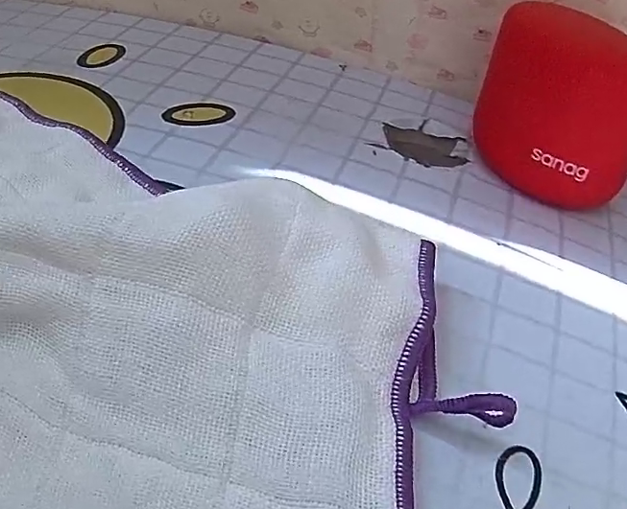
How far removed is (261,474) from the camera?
0.571ft

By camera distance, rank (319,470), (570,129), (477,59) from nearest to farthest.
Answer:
(319,470), (570,129), (477,59)

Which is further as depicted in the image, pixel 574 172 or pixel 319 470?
pixel 574 172

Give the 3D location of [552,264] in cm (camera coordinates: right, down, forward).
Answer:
(9.9, 0.0, 28.6)

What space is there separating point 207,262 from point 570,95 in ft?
0.582

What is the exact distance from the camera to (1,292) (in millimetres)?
191

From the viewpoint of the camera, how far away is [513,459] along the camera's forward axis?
204mm

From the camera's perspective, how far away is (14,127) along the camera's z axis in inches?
10.04

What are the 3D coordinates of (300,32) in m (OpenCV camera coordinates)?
(-0.003, -0.129, 0.400)

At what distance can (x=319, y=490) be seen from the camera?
173 mm

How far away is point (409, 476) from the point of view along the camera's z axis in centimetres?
18.2

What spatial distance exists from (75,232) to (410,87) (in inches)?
9.59

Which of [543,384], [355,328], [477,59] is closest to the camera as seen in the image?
[355,328]

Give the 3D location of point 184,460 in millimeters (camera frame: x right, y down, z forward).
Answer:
(-32, 52, 175)

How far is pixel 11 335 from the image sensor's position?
7.51 inches

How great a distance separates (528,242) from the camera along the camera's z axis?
0.295 m

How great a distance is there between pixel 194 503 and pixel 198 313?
53 millimetres

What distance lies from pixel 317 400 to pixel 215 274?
0.147ft

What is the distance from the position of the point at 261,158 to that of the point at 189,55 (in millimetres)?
109

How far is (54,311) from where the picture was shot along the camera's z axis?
191mm

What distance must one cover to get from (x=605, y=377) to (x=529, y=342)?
31 mm

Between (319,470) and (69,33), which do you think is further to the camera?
(69,33)

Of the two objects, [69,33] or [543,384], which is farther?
[69,33]
